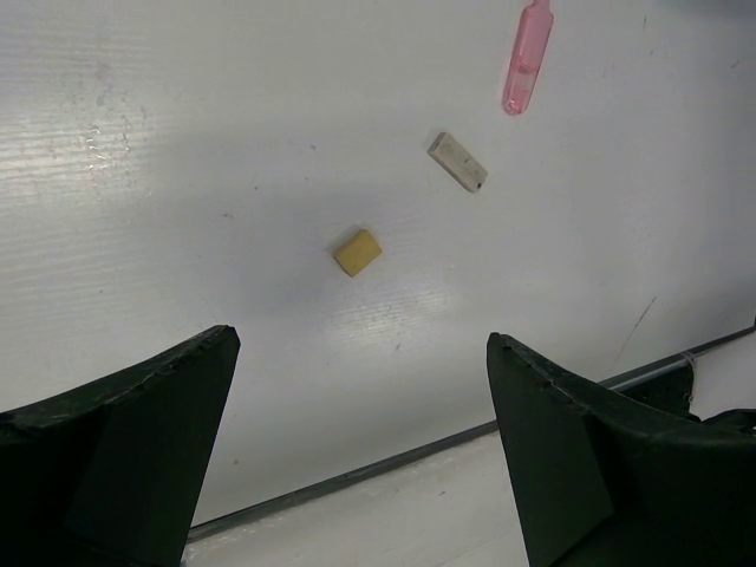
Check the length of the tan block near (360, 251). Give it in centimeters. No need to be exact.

3cm

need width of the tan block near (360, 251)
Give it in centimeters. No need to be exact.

2cm

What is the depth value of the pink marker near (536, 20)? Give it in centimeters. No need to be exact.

37cm

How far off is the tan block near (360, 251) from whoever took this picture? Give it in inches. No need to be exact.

14in

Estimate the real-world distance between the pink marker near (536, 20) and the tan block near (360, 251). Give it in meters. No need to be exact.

0.24m

